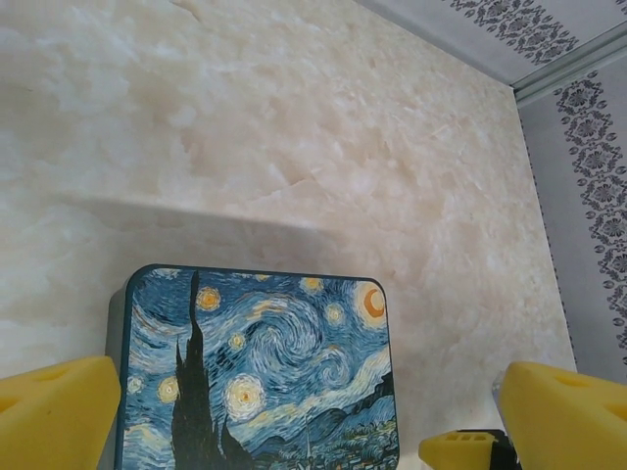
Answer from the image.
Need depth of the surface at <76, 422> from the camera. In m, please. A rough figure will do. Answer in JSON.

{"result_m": 0.08}

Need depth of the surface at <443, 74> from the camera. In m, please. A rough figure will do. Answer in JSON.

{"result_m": 0.56}

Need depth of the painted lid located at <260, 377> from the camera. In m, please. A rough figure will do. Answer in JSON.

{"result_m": 0.21}

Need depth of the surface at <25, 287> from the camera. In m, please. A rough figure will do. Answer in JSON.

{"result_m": 0.22}

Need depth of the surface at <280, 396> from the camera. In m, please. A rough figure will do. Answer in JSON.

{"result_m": 0.21}

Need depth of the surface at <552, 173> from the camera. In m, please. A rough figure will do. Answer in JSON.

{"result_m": 0.70}

